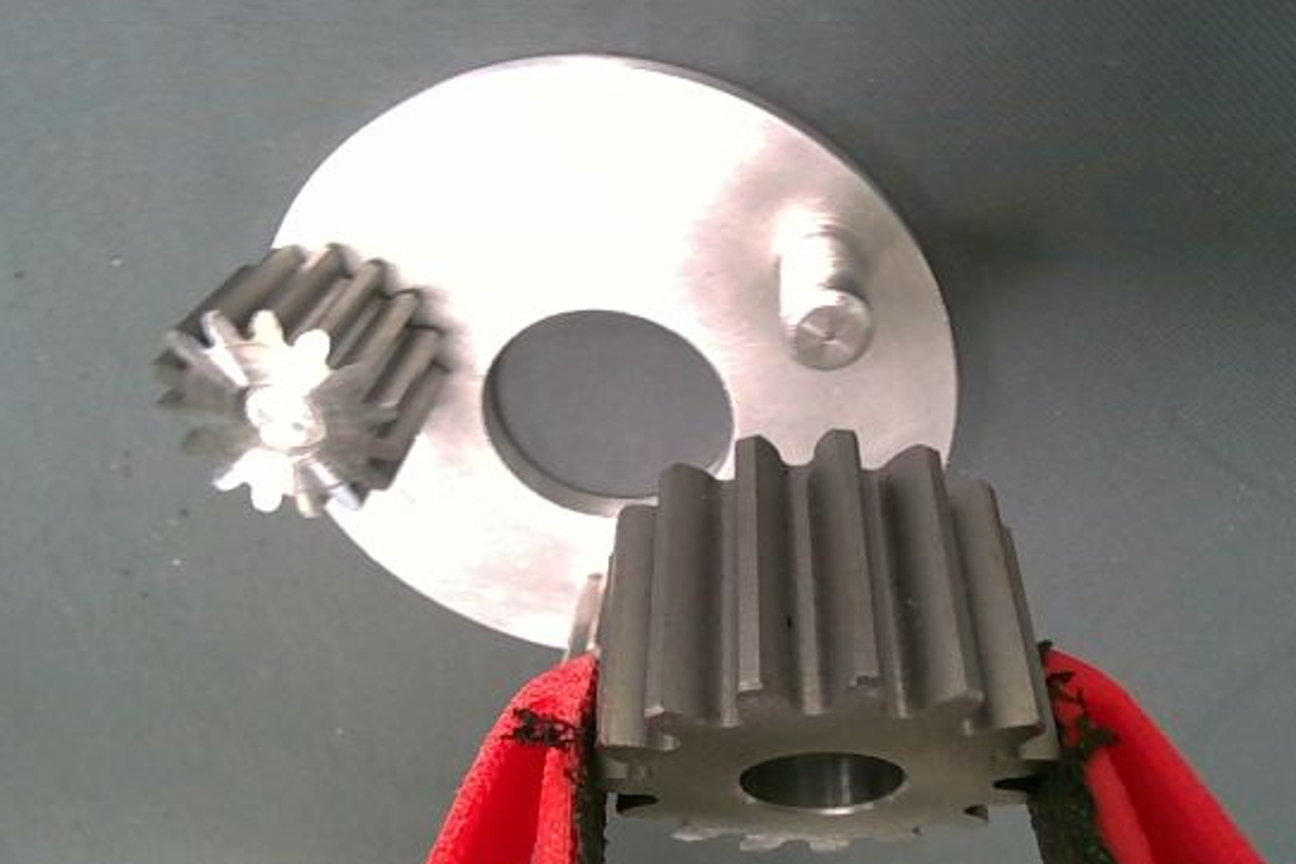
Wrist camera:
The vertical direction in the picture that takes the round metal plate at <538, 189> to the smaller gear is down.
Taking the smaller gear as reference, the round metal plate at <538, 189> appears on the right side in the photo.
